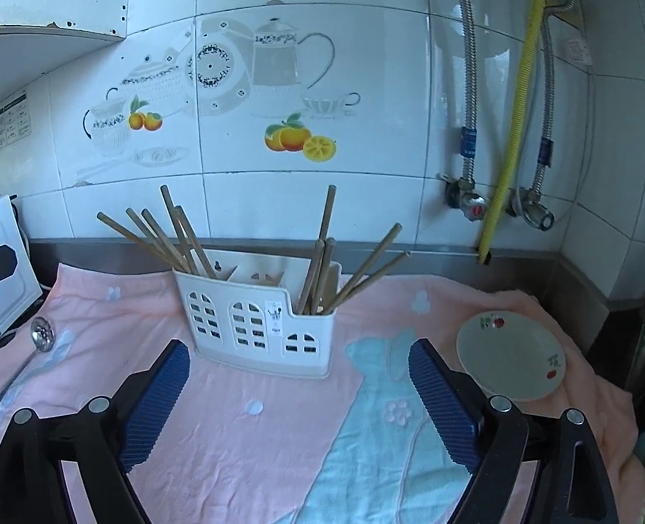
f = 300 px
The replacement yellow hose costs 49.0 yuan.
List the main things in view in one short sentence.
A white holder with wooden sticks, a plate and a pink and blue cloth are in front of a tiled wall with hoses.
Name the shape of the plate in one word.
Round
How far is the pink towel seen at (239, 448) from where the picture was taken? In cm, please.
About 27.6 cm
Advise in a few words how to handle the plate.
Grip the rim gently.
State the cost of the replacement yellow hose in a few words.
49.0 yuan
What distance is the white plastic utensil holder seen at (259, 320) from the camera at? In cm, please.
About 33.4 cm
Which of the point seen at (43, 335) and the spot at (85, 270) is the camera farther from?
The spot at (85, 270)
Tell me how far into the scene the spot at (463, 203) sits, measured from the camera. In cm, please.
About 37.3 cm
